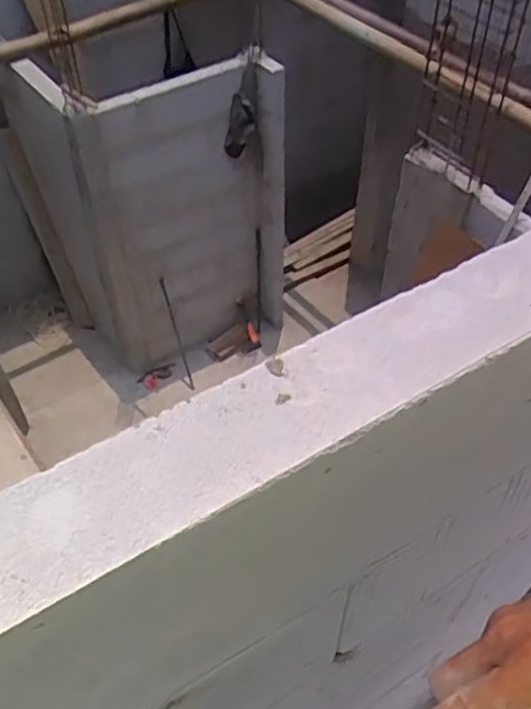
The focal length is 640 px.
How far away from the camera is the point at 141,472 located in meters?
0.328

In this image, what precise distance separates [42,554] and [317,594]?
0.246 metres

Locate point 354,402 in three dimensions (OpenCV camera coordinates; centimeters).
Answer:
(4.9, 3.1, 36.0)

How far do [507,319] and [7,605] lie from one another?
1.056ft

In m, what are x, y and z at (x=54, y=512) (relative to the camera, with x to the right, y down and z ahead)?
(-0.106, 0.081, 0.311)

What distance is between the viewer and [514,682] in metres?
0.262

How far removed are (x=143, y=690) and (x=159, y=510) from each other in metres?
0.173

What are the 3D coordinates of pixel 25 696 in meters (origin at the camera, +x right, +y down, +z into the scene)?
(-0.128, 0.183, 0.313)

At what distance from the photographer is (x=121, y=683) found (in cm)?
37.4

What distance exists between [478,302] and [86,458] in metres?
0.254

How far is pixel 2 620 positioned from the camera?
0.270 meters

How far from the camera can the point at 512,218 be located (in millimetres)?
2460

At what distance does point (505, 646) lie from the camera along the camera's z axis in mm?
281

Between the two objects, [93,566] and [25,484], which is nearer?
[93,566]

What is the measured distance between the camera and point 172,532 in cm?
30.2

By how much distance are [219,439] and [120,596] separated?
96mm

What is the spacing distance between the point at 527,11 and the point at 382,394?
2322 mm

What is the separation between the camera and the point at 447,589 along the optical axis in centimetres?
68.1

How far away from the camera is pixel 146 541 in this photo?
0.299m
